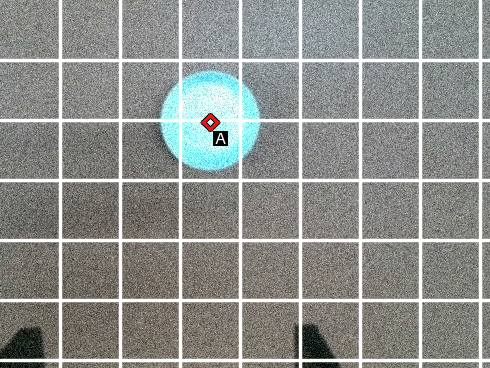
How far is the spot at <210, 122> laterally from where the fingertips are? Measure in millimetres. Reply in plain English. Looks like 32mm to the right.
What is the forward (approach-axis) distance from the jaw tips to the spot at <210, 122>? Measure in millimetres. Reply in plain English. Looks like 409mm.
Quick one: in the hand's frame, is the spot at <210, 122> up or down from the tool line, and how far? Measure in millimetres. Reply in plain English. Offset is 85mm up.
